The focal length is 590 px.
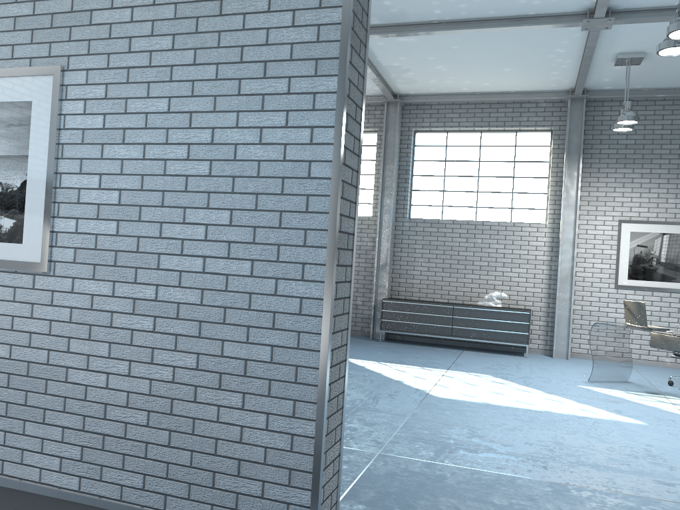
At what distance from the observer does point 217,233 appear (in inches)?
103

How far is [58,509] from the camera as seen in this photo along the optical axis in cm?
200

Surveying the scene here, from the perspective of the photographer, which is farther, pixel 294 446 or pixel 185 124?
pixel 185 124

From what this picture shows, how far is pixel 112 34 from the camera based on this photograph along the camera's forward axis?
111 inches

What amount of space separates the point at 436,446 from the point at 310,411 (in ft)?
6.44

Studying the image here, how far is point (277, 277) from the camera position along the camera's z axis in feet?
8.25

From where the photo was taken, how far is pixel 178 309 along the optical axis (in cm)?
266

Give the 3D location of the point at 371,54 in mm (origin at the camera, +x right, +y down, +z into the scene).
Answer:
(420, -2662, 7856)

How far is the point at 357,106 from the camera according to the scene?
8.67 feet

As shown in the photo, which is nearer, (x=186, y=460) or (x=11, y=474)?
(x=186, y=460)

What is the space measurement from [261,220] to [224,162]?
1.04ft

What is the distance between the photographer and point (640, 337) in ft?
28.4

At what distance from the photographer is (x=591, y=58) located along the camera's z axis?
7138 millimetres

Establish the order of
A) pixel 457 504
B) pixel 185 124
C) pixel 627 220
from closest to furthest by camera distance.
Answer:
pixel 185 124 < pixel 457 504 < pixel 627 220

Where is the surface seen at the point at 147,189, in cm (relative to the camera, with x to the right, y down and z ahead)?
(-89, -30, 273)

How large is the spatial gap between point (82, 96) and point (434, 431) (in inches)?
130

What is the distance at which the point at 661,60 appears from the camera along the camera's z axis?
738 centimetres

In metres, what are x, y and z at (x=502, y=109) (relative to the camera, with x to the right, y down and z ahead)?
(2.58, -2.30, 9.34)

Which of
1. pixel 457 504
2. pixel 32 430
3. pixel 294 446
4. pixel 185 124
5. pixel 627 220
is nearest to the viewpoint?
pixel 294 446

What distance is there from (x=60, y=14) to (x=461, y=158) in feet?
25.0

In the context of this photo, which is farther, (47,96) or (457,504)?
(457,504)

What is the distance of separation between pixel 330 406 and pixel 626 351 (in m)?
5.83

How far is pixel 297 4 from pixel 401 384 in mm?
4430
